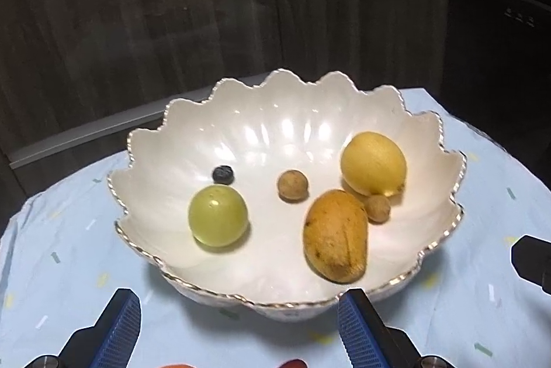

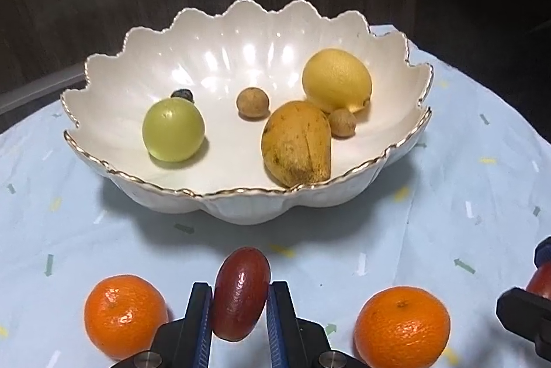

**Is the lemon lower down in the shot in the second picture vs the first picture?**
no

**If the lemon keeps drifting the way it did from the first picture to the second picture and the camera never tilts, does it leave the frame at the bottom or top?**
top

